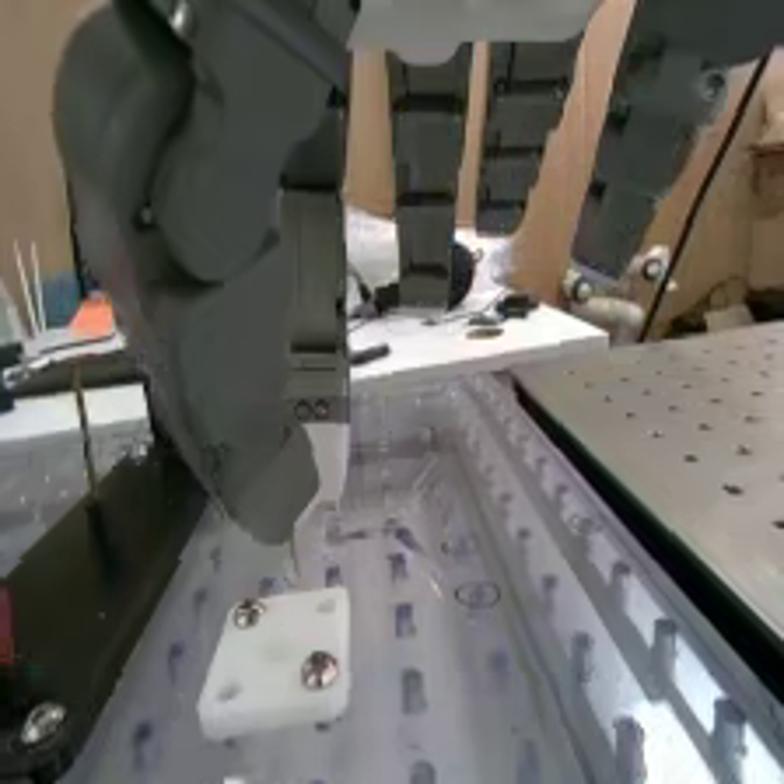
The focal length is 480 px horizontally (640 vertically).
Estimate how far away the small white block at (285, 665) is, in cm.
14.0
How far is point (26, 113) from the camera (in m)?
2.43
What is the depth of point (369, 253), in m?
1.02
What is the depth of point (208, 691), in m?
0.13
